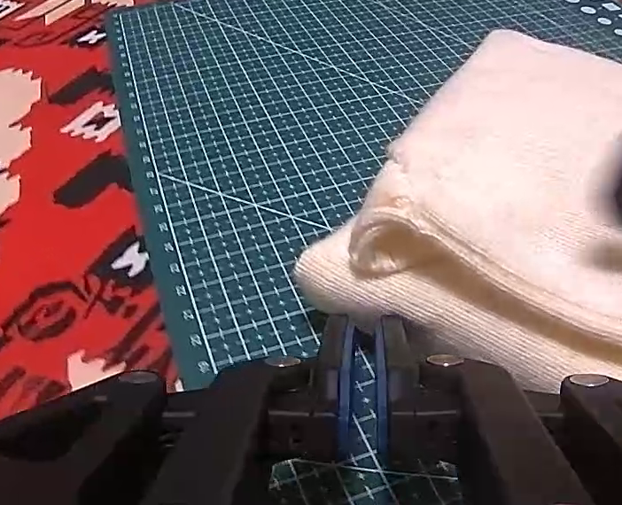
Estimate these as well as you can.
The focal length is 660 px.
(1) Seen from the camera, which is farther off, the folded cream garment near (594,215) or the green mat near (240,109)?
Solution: The green mat.
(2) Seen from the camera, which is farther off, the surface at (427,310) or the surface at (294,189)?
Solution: The surface at (294,189).
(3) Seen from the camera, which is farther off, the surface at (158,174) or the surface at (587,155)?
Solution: The surface at (158,174).
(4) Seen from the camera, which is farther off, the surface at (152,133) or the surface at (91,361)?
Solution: The surface at (152,133).
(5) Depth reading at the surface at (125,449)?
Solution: 82 mm.
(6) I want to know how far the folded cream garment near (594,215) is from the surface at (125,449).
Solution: 124 mm.
